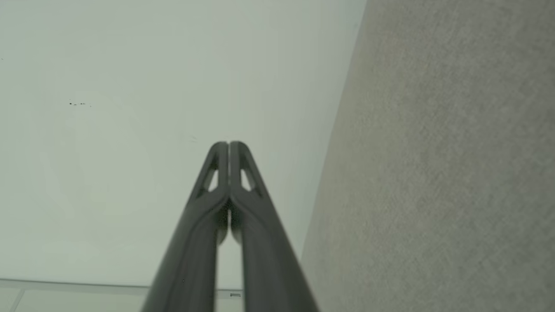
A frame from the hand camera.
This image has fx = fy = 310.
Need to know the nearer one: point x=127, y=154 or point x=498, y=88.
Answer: point x=498, y=88
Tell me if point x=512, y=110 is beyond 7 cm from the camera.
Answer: yes
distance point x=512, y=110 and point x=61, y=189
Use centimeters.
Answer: around 81.2 cm
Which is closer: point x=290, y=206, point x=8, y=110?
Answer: point x=8, y=110
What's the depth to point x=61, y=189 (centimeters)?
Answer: around 67.4 cm
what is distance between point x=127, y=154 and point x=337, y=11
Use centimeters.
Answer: around 50.7 cm
